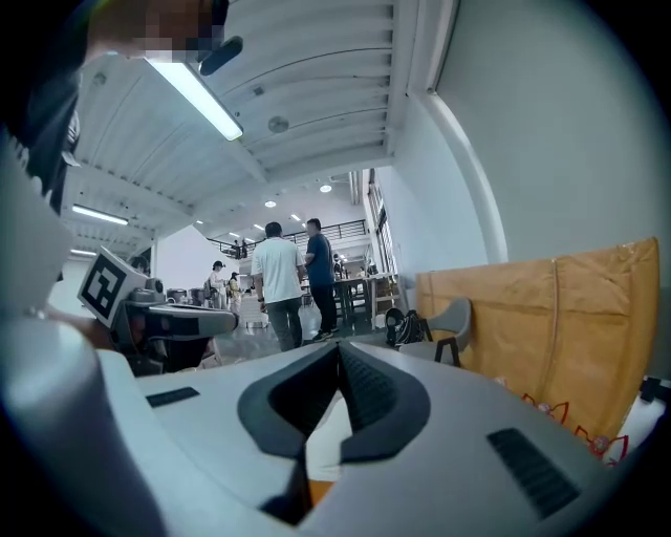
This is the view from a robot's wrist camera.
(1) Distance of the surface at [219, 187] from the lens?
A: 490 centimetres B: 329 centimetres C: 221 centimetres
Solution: C
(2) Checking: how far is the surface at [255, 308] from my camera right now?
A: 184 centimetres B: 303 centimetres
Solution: B
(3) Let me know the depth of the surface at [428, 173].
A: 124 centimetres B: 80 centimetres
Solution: A
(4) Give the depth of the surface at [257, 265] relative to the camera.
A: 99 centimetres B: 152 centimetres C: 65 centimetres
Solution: B
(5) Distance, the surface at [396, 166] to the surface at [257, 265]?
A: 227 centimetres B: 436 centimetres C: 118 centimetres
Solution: A
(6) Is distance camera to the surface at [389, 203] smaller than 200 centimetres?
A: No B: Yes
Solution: A
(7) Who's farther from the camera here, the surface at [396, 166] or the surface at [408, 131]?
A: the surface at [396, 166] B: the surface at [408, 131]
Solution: A
